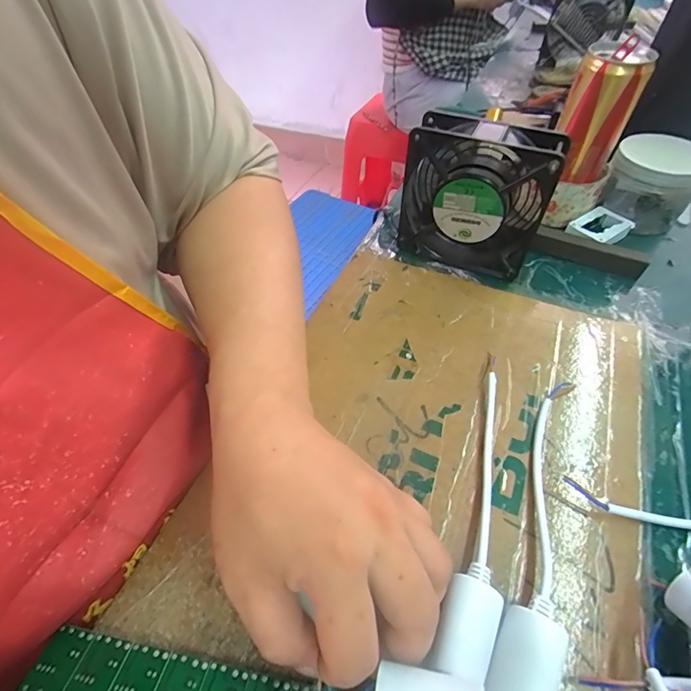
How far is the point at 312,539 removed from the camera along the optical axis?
0.160 metres

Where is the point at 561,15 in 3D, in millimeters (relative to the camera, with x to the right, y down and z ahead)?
(360, -550, 663)

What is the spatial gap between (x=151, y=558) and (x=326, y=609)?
133 mm

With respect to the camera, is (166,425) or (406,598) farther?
(166,425)

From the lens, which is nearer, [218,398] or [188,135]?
[218,398]

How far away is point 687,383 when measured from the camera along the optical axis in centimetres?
30.3

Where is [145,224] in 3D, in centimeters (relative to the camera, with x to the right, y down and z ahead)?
(-12.4, -7.5, 24.6)

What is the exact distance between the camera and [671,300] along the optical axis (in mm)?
354

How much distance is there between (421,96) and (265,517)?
4.040ft

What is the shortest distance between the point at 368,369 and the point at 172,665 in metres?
0.208

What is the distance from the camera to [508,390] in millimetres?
294

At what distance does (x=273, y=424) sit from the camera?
19.6cm

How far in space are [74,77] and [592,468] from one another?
1.158 ft

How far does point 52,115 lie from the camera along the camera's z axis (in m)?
0.170

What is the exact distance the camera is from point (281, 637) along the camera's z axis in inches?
6.77

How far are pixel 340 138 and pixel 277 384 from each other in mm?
2003

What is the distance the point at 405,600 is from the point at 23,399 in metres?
0.186

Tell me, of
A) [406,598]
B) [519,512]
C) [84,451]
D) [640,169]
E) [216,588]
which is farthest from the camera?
[640,169]

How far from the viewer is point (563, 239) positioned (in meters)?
0.385

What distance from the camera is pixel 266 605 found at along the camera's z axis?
16.9cm

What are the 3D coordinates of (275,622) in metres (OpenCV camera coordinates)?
(-0.030, 0.119, 0.171)

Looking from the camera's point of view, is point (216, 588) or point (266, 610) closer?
point (266, 610)

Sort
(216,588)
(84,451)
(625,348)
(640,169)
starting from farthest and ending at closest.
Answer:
(640,169), (625,348), (216,588), (84,451)
